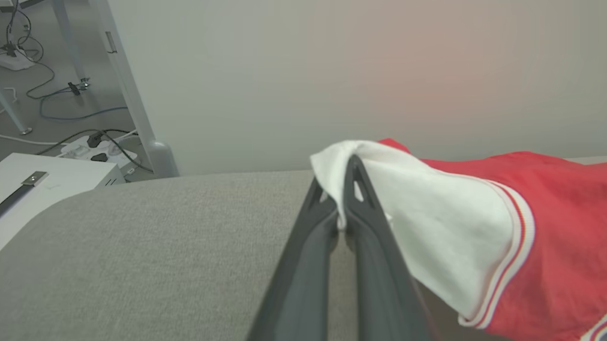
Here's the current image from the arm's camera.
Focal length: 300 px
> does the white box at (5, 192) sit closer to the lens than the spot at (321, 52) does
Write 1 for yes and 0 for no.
0
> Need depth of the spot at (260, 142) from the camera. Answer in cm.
59.5 cm
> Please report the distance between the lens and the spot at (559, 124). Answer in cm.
56.2 cm
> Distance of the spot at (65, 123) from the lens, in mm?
1076 mm
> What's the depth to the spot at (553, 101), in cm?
52.3 cm
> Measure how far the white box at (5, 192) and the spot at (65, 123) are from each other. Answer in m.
0.593 m
